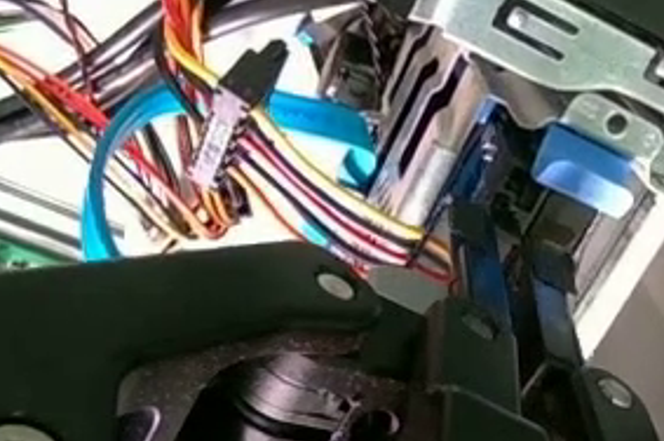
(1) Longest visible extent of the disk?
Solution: 1.8 centimetres
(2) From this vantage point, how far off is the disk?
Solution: 15.2 centimetres
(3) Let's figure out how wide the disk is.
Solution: 1.0 centimetres
